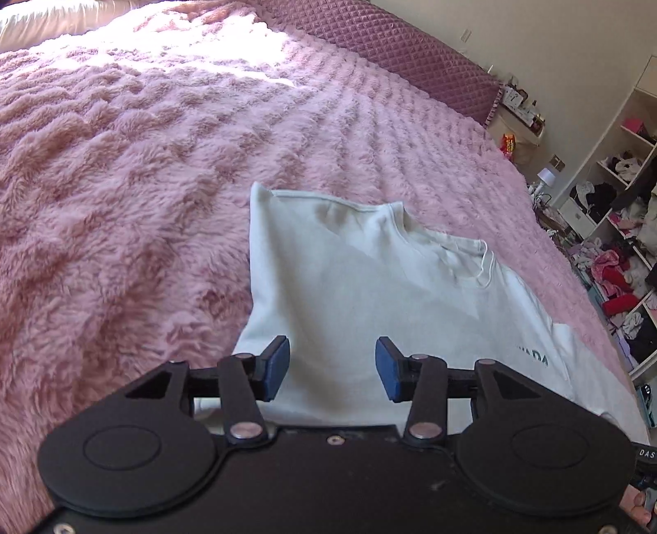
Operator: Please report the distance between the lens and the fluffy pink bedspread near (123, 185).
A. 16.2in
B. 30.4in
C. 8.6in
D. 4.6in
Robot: C.
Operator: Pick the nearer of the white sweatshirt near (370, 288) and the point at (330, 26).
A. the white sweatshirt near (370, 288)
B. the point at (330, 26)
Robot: A.
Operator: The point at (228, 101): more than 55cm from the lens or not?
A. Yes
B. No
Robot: B.
